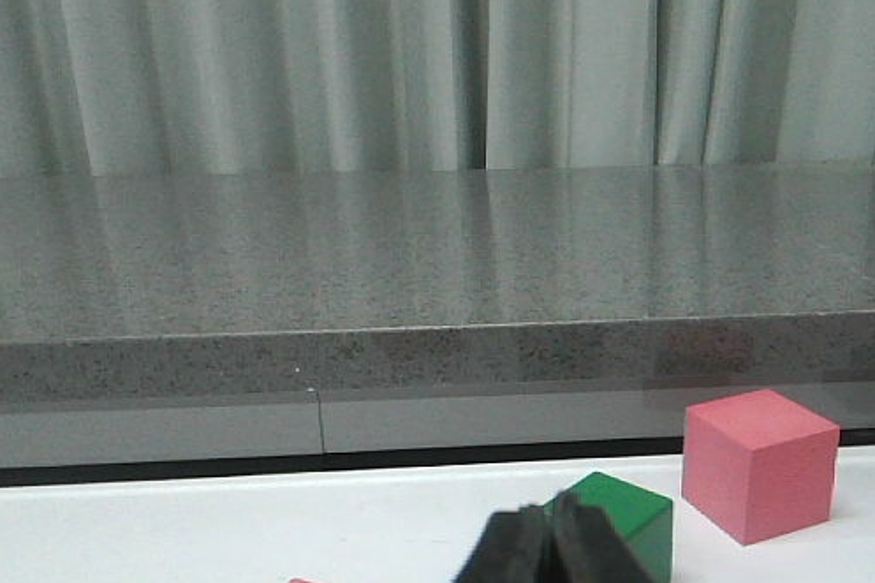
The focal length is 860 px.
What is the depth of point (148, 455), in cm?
54.9
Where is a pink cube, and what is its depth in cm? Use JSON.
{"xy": [761, 455], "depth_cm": 45.1}
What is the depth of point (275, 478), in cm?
55.1
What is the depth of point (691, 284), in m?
0.601
